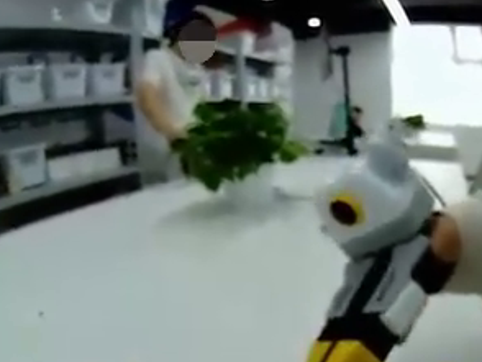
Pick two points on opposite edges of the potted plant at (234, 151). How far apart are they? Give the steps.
Real size: about 28.9 cm
Edges: (208, 187), (269, 103)
Size in the image = sqrt((269 - 208)^2 + (187 - 103)^2) = 104 px
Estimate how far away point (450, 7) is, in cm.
399.2
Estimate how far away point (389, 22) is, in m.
4.58
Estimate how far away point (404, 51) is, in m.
4.60
